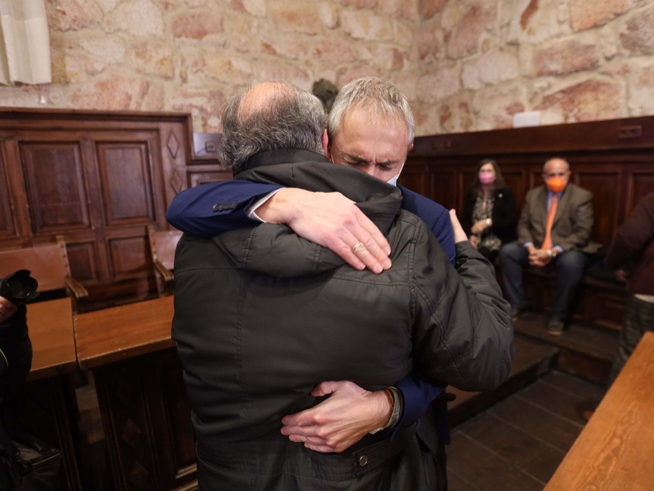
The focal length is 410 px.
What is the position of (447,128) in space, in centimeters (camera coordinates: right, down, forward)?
(147, -142, 481)

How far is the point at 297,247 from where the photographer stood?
0.72 metres

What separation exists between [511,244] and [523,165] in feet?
2.80

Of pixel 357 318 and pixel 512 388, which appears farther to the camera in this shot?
pixel 512 388

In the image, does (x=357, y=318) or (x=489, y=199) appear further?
(x=489, y=199)

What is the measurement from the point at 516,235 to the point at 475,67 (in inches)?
75.8

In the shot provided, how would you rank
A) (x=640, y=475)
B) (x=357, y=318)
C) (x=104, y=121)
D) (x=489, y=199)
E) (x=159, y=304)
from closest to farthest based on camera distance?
(x=357, y=318) → (x=640, y=475) → (x=159, y=304) → (x=104, y=121) → (x=489, y=199)

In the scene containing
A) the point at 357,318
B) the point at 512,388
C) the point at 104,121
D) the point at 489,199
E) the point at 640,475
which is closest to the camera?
the point at 357,318

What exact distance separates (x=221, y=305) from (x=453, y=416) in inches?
84.7

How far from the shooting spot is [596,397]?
2729 millimetres

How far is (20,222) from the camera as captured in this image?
3.14 metres

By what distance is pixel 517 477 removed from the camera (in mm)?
2088

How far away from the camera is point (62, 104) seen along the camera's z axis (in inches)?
127

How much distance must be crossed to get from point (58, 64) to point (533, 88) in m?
4.08

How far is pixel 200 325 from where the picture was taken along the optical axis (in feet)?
2.78

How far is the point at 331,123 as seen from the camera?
1139 mm

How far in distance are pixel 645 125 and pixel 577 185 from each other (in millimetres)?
703

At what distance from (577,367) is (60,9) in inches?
184

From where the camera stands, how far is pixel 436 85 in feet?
15.9

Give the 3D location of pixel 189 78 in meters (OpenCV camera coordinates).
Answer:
(-1.20, -1.47, 3.68)

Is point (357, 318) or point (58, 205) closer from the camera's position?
point (357, 318)

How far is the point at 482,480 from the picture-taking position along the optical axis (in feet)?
6.82

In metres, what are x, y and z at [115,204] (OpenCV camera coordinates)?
(-1.71, -0.34, 3.46)
